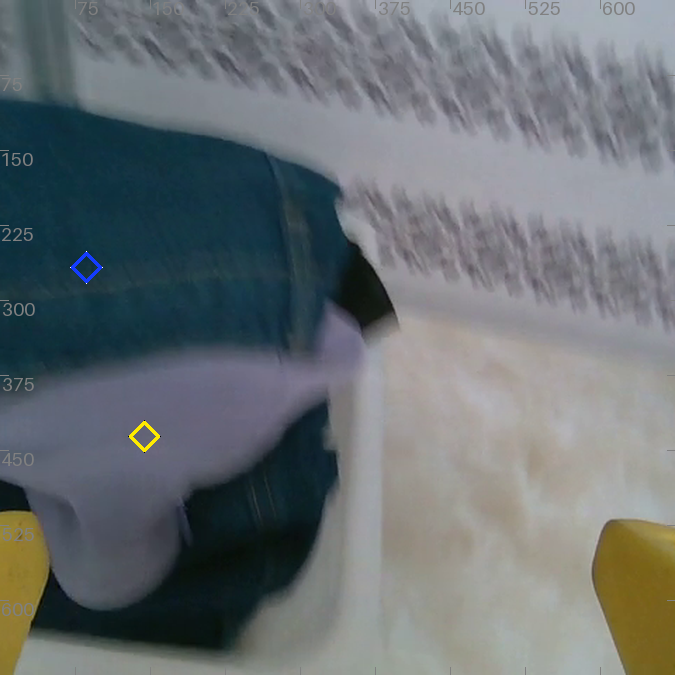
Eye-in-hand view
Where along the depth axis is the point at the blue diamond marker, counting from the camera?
22.4 centimetres
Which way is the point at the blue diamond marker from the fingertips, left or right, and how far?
Left: 9.5 centimetres
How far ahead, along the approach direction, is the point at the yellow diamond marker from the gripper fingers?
10.6 centimetres
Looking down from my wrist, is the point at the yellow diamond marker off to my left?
Yes
